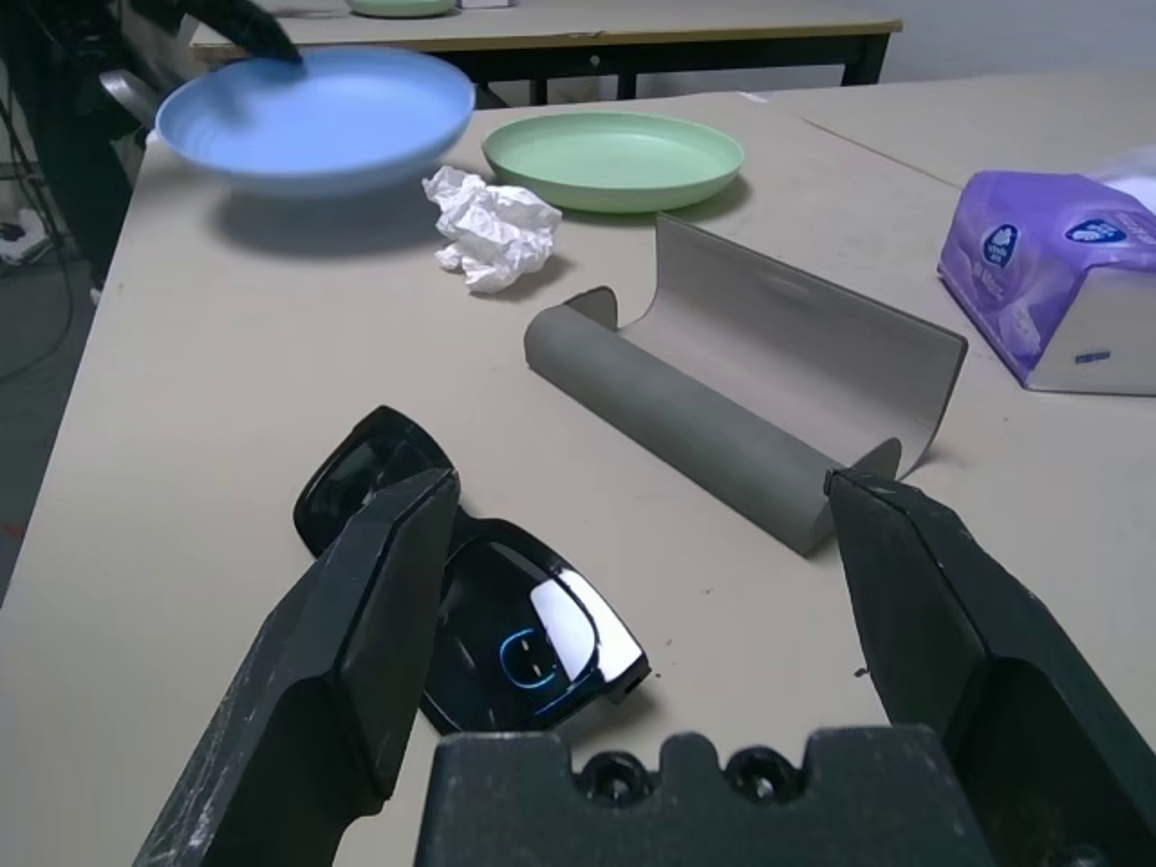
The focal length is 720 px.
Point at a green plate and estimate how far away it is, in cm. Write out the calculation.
Position in the image: (611, 163)
Edge pixels: (490, 162), (741, 162)
Size in the image = 741 - 490 = 251 px
True size: about 18.2 cm
Depth = focal length * true size / size in the image = 720 * 18.2 / 251 = 52.2 cm
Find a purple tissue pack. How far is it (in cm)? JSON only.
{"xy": [1050, 253], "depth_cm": 30.5}
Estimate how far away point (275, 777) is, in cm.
7.2
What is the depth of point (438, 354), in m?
0.325
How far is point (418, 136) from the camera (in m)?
0.455
